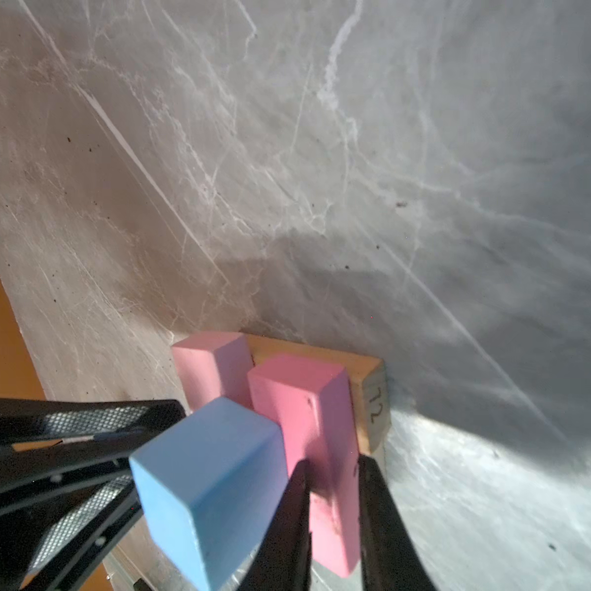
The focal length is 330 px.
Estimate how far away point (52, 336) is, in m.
0.36
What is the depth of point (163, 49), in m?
0.13
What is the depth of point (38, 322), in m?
0.38
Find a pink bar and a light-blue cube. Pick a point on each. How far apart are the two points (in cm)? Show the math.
Pink bar: at (299, 388), depth: about 8.9 cm
Light-blue cube: at (211, 473), depth: about 8.4 cm
Offset in the image plane: about 2.9 cm
Depth offset = 8.9 - 8.4 = 0.5 cm
Total distance = sqrt(offset in the image plane^2 + depth offset^2) = sqrt(2.9^2 + 0.5^2) = 2.9 cm
